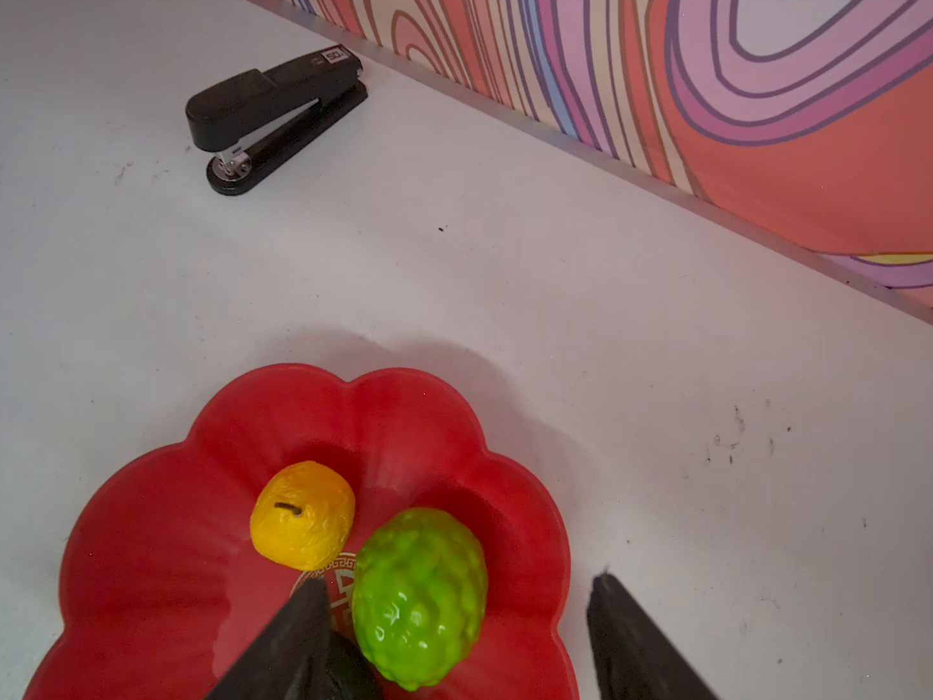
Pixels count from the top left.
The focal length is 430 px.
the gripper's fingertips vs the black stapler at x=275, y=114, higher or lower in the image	Lower
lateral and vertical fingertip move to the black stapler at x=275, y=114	13.5 cm left, then 9.3 cm up
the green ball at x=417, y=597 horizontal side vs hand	Left
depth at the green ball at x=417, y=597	19.2 cm
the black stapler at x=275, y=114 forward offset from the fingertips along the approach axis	30.6 cm
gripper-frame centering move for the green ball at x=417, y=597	1.7 cm left, then 9.0 cm down
